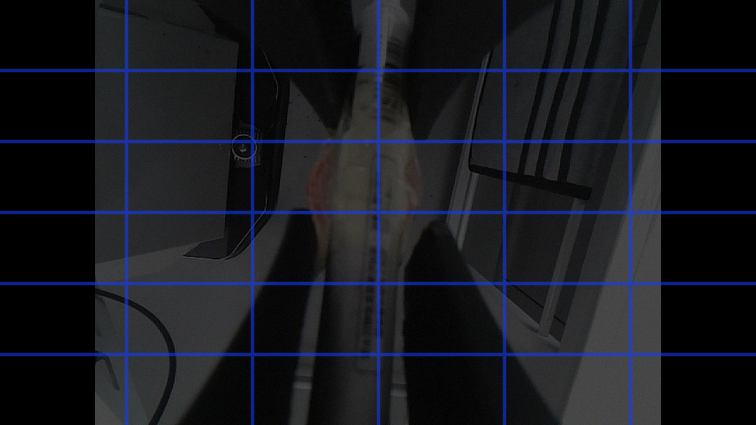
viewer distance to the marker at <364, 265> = 8 cm
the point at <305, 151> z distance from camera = 101 cm
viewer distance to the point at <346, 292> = 8 cm
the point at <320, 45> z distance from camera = 7 cm
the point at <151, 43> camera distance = 55 cm
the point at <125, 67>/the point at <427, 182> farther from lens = The point at <427, 182>
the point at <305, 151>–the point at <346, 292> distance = 97 cm
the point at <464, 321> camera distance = 7 cm
